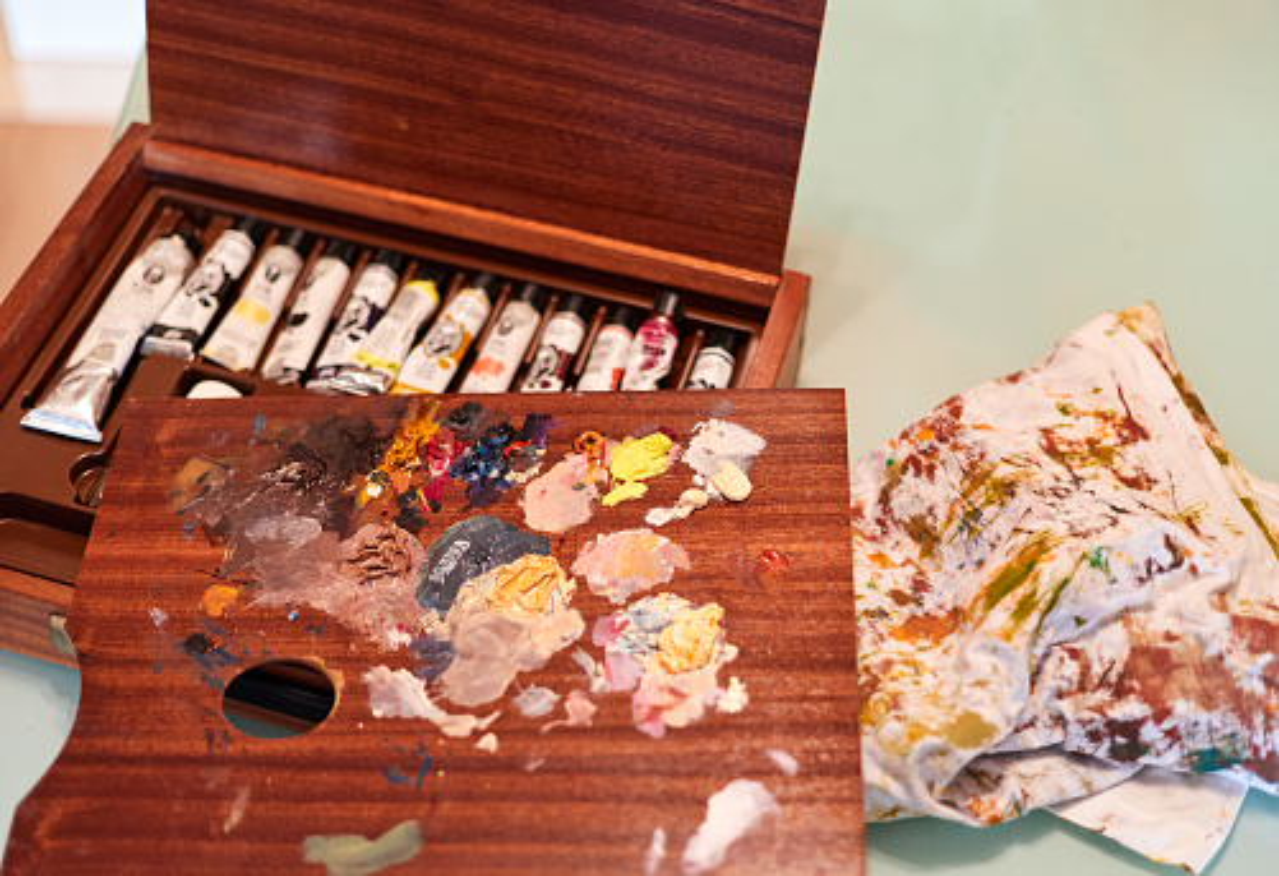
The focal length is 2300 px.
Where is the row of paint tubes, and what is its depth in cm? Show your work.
Location: (361, 330)
Endpoints: (90, 325), (733, 340)
Size in pixels = √((733 − 90)² + (340 − 325)²) = 643 px
Actual size ≈ 28.8 cm
Distance from the camera = focal length × actual size ÷ size in pixels = 2300 × 28.8 ÷ 643 = 103.0 cm
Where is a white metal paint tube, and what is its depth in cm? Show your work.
Location: (113, 340)
Endpoints: (54, 432), (187, 228)
Size in pixels = √((187 − 54)² + (432 − 228)²) = 244 px
Actual size ≈ 10.7 cm
Distance from the camera = focal length × actual size ÷ size in pixels = 2300 × 10.7 ÷ 244 = 100.9 cm
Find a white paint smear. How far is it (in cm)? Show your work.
Location: (414, 703)
Endpoints: (366, 680), (481, 729)
Size in pixels = √((481 − 366)² + (729 − 680)²) = 125 px
Actual size ≈ 4.4 cm
Distance from the camera = focal length × actual size ÷ size in pixels = 2300 × 4.4 ÷ 125 = 81.0 cm
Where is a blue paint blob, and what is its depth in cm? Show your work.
Location: (471, 558)
Endpoints: (417, 591), (545, 537)
Size in pixels = √((545 − 417)² + (591 − 537)²) = 139 px
Actual size ≈ 5.1 cm
Distance from the camera = focal length × actual size ÷ size in pixels = 2300 × 5.1 ÷ 139 = 84.4 cm
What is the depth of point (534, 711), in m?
0.80
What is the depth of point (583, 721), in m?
0.79
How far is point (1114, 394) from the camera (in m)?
1.01
